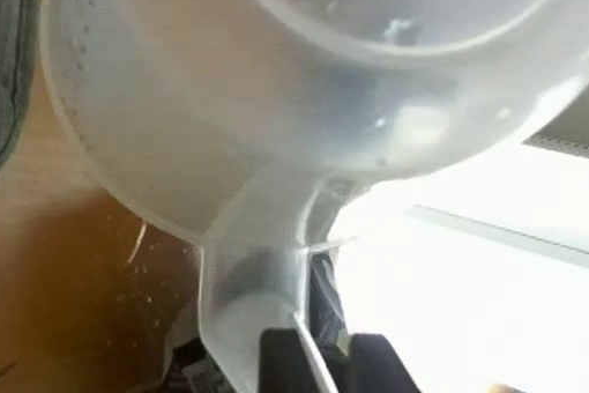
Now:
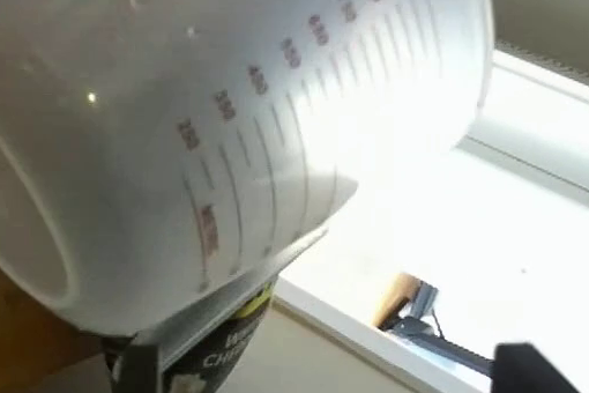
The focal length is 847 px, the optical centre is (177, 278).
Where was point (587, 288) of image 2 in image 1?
out of view
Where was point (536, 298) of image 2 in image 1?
out of view
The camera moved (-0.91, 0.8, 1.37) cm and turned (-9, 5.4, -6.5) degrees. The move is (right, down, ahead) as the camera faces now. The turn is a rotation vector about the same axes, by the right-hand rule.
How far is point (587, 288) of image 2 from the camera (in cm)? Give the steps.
In image 1: out of view, so can't triangulate
Depth: about 130.6 cm
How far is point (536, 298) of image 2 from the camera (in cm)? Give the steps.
In image 1: out of view, so can't triangulate
Depth: about 136.2 cm
